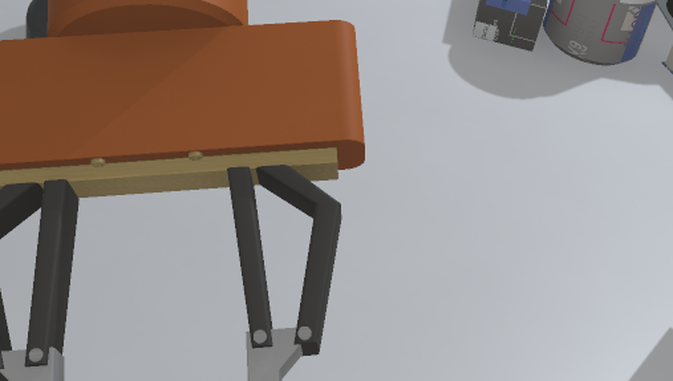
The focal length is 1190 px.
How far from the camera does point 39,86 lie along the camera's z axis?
43.4cm

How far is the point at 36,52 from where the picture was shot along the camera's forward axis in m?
0.44

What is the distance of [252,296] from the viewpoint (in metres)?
0.41

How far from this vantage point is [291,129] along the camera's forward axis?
0.43 m

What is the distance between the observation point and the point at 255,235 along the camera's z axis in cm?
41.6

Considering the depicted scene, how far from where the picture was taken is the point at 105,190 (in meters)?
0.44

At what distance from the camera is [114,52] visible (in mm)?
438

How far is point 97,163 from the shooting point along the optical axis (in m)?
0.43

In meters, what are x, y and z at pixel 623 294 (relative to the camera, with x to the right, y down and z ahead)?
(0.159, 0.058, 0.653)

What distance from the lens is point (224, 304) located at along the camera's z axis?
0.59 metres

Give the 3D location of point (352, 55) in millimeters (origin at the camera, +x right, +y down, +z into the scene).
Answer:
(6, -50, 439)

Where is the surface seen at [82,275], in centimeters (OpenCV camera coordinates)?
(-12.4, 4.2, 59.4)
